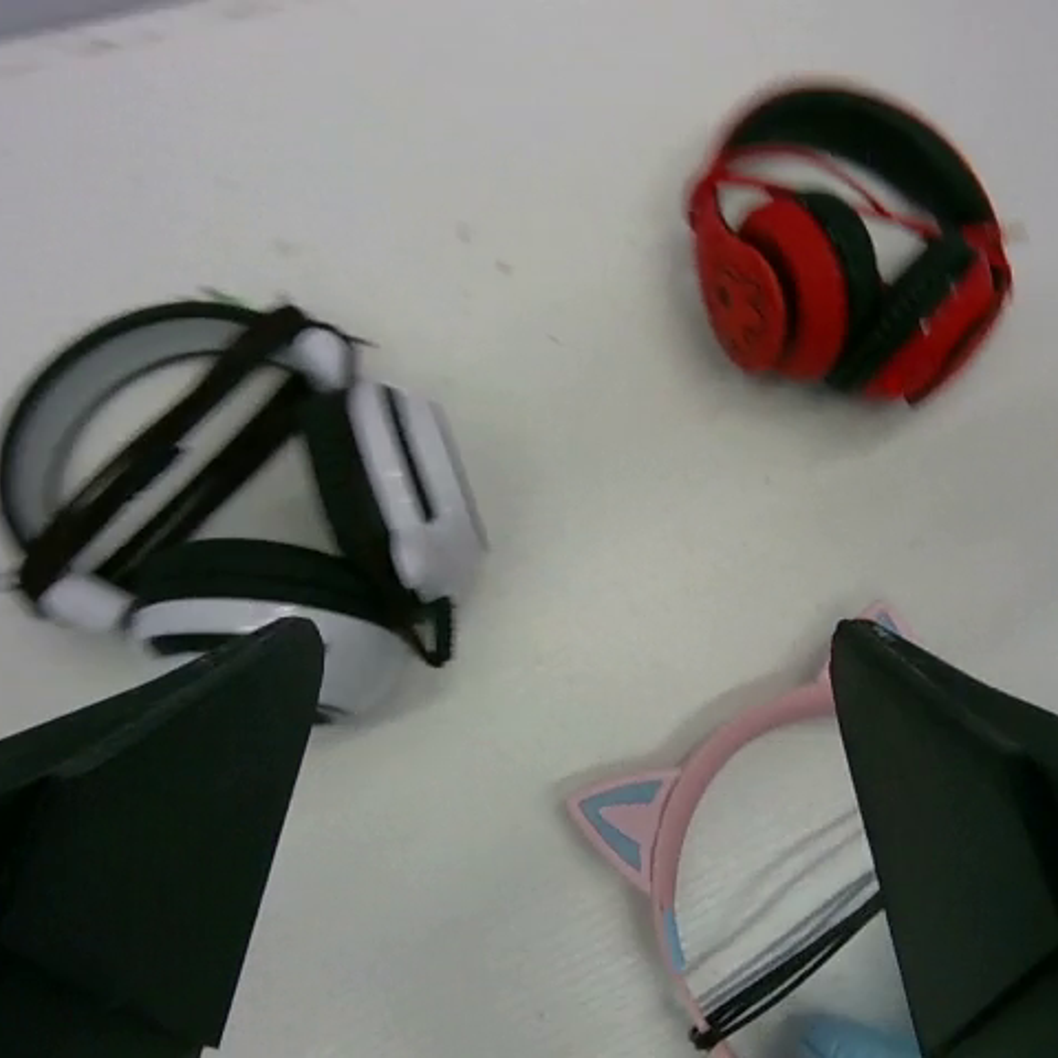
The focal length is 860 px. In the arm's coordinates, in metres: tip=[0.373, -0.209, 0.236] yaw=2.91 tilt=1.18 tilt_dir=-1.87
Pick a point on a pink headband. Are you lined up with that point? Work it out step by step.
Pink headband: at (633, 816)
Where the gripper would land if lowered vertically: (510, 734)
Gap right in the image ≈ 0.053 m
Gap up in the image ≈ -0.035 m
Image right, in the arm's axes = (cos(yaw), sin(yaw)) = (cos(2.91), sin(2.91)) = (-0.973, 0.230)
Image up, in the arm's axes = (-sin(yaw), cos(yaw)) = (-0.230, -0.973)
Move = gap right · image right + gap up · image up = 0.053 · (-0.973, 0.230) + (-0.035) · (-0.230, -0.973) = (-0.044, 0.046) m
New position = tip + move = (0.373, -0.209) + (-0.044, 0.046) = (0.329, -0.163) m
Distance to move = √((-0.044)² + 0.046²) = 0.064 m
Lined up (within 0.02 m)? 0.064 ≥ 0.02, so no
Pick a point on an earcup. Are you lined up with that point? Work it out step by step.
Earcup: at (922, 287)
Where the gripper would land if lowered vertically: (510, 734)
Gap right in the image ≈ 0.169 m
Gap up in the image ≈ 0.185 m
Image right, in the arm's axes = (cos(yaw), sin(yaw)) = (cos(2.91), sin(2.91)) = (-0.973, 0.230)
Image up, in the arm's axes = (-sin(yaw), cos(yaw)) = (-0.230, -0.973)
Move = gap right · image right + gap up · image up = 0.169 · (-0.973, 0.230) + 0.185 · (-0.230, -0.973) = (-0.207, -0.141) m
New position = tip + move = (0.373, -0.209) + (-0.207, -0.141) = (0.166, -0.350) m
Distance to move = √((-0.207)² + (-0.141)²) = 0.250 m
Lined up (within 0.02 m)? 0.250 ≥ 0.02, so no
